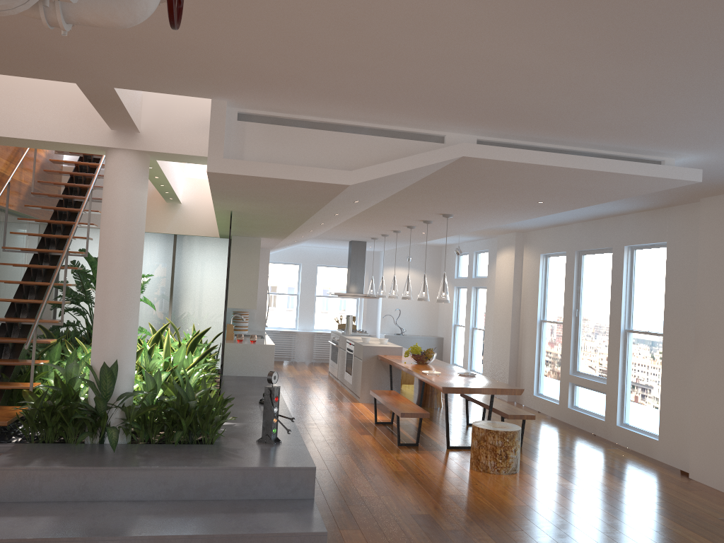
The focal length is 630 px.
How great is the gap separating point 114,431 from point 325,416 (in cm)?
382

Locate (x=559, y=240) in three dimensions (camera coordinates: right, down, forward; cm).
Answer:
(282, -44, 895)

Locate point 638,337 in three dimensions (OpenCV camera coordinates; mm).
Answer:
(3189, 762, 7225)

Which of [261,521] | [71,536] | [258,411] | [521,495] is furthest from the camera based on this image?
[258,411]

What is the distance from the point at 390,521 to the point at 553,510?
4.47 ft

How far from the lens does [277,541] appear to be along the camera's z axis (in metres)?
3.70

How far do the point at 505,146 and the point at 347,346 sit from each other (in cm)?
638

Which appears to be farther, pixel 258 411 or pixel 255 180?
pixel 258 411

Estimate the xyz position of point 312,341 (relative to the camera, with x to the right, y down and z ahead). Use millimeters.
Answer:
(-1099, 1551, 13823)

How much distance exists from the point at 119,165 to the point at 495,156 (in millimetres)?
2773

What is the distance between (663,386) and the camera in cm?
665

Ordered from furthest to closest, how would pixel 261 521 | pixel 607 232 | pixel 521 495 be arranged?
pixel 607 232, pixel 521 495, pixel 261 521

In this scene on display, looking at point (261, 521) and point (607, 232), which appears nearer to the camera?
point (261, 521)

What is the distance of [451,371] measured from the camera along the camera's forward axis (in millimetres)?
7605

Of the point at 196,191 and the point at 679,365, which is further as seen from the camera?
the point at 196,191

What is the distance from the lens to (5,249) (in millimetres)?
6380

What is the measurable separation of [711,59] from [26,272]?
6.09 meters

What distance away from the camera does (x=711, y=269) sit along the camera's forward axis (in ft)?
19.5

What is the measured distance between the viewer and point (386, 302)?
13.6m

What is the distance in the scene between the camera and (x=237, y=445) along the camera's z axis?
15.8ft

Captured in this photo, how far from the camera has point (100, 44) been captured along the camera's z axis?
2981 millimetres

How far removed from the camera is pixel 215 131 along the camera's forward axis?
3766 millimetres

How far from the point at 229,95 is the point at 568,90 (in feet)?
6.21
